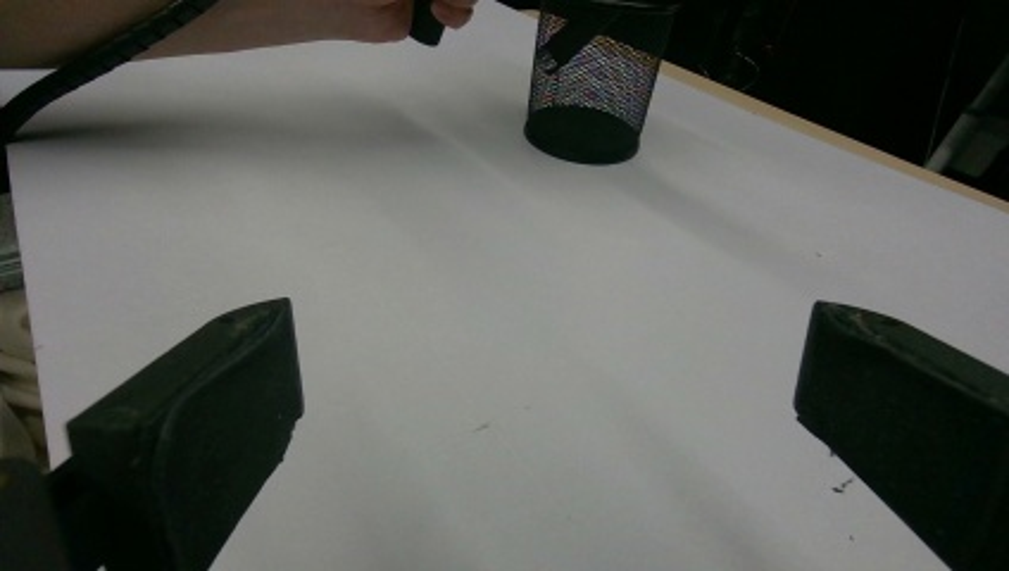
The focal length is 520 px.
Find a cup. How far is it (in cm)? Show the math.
Position in the image: (588, 91)
Endpoints: (533, 71), (654, 85)
Size in the image = sqrt((654 - 533)^2 + (85 - 71)^2) = 122 px
Real size ≈ 7.6 cm
Depth = focal length * real size / size in the image = 520 * 7.6 / 122 = 32.4 cm
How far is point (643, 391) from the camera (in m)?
0.203
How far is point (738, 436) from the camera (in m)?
0.191
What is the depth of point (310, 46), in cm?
46.6
